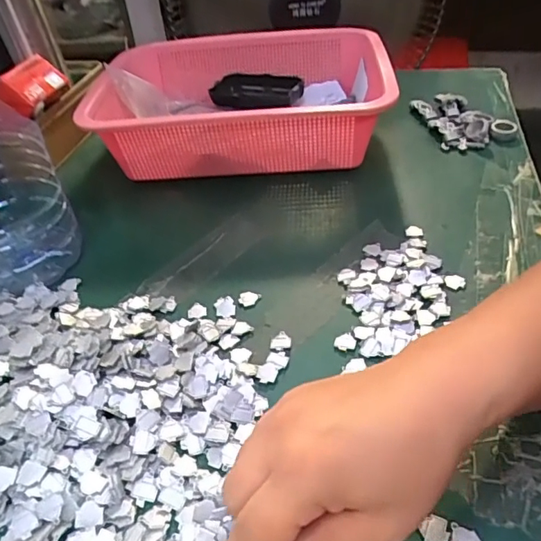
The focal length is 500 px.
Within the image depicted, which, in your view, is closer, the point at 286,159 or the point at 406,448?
the point at 406,448

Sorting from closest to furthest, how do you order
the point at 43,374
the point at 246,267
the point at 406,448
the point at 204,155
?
the point at 406,448 < the point at 43,374 < the point at 246,267 < the point at 204,155

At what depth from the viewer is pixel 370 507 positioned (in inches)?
7.78

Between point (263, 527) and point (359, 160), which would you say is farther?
point (359, 160)

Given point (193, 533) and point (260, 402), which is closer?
point (193, 533)

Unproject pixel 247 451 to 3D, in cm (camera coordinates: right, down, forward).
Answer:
(-1.0, 8.1, 22.7)

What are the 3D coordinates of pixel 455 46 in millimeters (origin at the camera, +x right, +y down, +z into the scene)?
(637, -771, 1739)

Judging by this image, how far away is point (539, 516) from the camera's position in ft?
0.823

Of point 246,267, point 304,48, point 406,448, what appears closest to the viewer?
point 406,448

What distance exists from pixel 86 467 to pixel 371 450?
169 mm

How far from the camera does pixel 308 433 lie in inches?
8.03

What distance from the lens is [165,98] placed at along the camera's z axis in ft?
1.962

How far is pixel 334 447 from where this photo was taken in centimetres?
19.8

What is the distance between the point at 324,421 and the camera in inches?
8.15

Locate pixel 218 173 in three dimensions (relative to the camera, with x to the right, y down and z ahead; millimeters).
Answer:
(-52, -97, 505)

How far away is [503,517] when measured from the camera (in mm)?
253

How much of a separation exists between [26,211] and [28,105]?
4.74 inches

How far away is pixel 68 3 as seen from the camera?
159.0cm

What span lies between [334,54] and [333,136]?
0.589ft

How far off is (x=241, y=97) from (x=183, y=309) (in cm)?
31.1

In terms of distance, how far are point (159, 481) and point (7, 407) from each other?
0.333ft

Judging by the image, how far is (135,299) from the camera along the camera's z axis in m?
0.386

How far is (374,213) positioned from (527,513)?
26.5 centimetres
